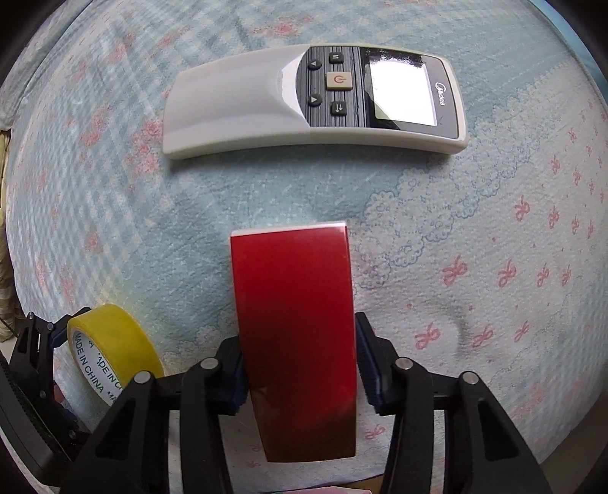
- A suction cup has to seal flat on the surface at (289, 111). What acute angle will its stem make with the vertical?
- About 2 deg.
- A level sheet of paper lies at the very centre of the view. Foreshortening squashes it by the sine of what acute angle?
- About 80 deg.
